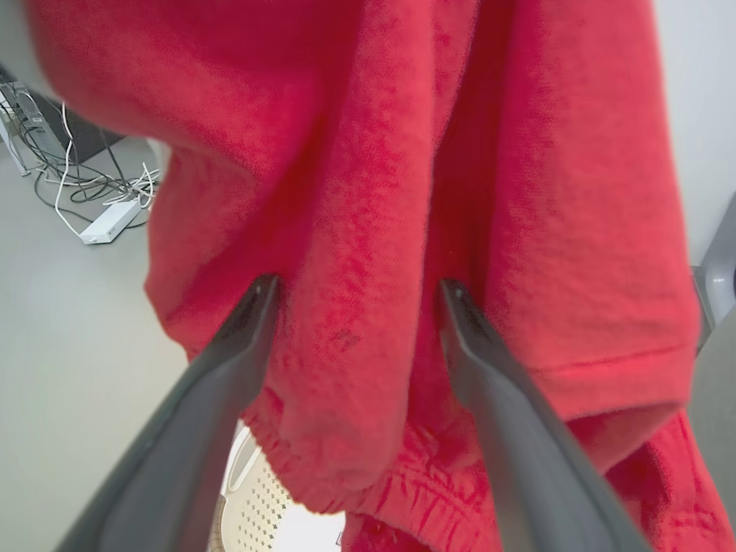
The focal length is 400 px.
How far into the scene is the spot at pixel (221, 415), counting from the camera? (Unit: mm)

70

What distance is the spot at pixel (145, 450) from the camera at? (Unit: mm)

61

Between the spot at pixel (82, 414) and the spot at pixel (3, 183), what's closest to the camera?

spot at pixel (82, 414)

